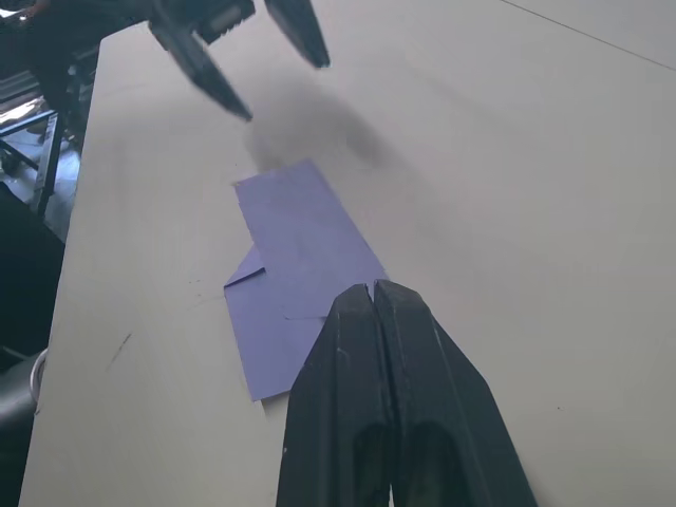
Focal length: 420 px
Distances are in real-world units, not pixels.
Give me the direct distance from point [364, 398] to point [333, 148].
Around 219 millimetres.
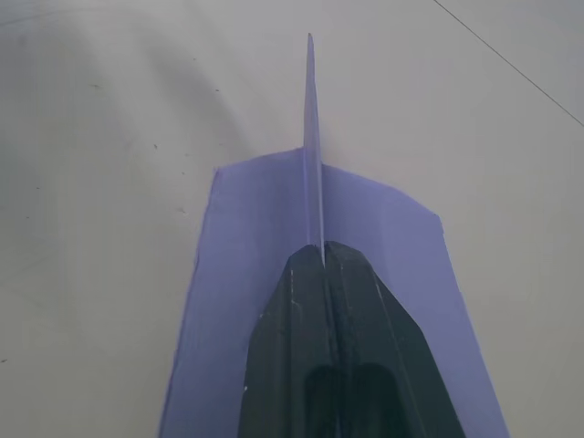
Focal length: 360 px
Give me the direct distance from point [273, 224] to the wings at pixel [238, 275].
Around 21 millimetres.
